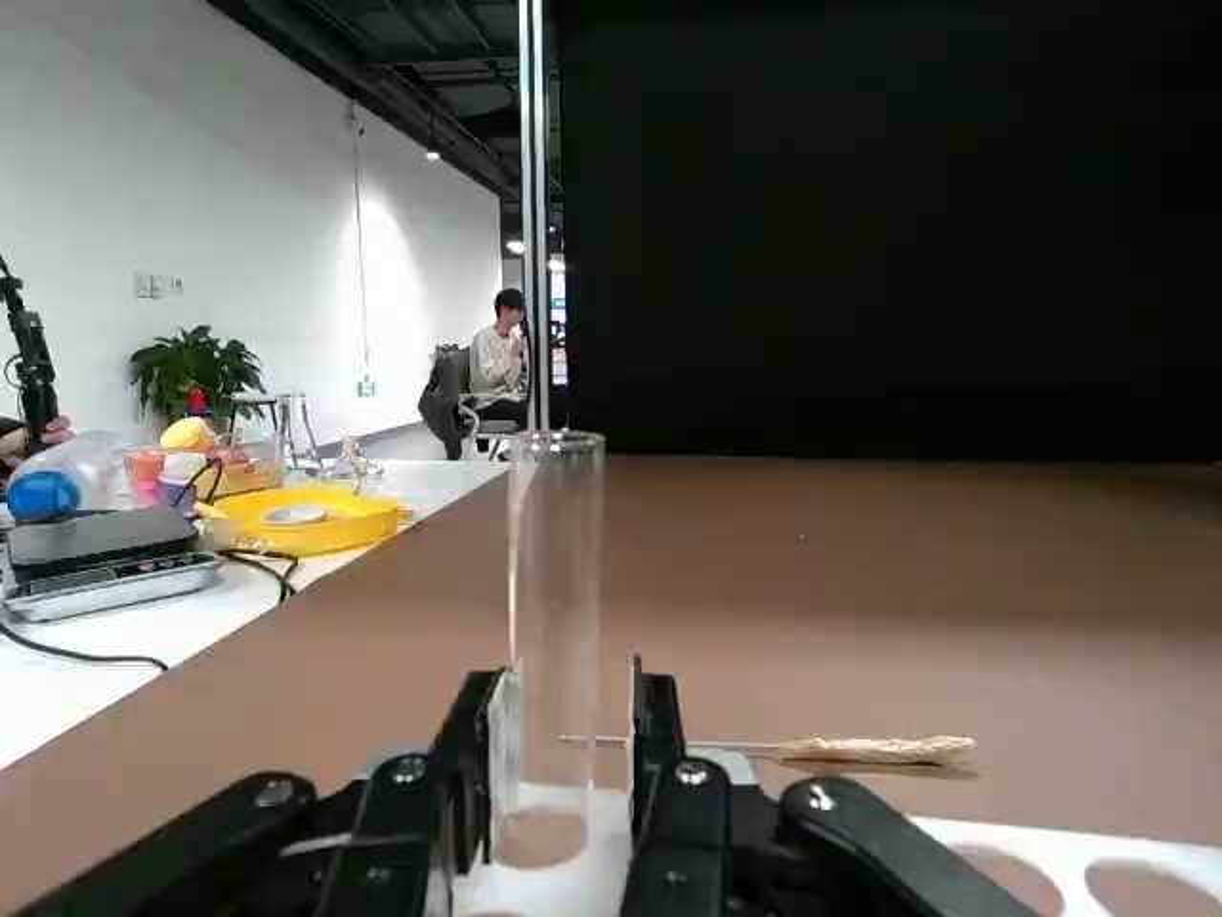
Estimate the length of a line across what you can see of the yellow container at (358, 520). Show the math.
Actual size ≈ 20.7 cm
Endpoints: (210, 529), (412, 511)
Size in the image = √((412 - 210)² + (529 - 511)²) = 203 px
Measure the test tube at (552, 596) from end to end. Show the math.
Actual size ≈ 8.5 cm
Endpoints: (539, 867), (561, 432)
Size in the image = √((561 - 539)² + (867 - 432)²) = 436 px
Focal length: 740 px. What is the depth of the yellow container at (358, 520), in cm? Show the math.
Distance = focal length × actual size / size in the image = 740 × 20.7 / 203 = 75.5 cm
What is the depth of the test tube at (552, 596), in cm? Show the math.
Distance = focal length × actual size / size in the image = 740 × 8.5 / 436 = 14.4 cm
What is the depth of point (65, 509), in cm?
76.8
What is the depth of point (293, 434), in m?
1.019
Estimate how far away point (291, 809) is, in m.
0.101
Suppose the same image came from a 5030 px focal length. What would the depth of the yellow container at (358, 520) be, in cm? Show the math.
Distance = focal length × actual size / size in the image = 5030 × 20.7 / 203 = 512.9 cm
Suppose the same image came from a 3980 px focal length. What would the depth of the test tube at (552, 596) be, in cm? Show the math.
Distance = focal length × actual size / size in the image = 3980 × 8.5 / 436 = 77.6 cm
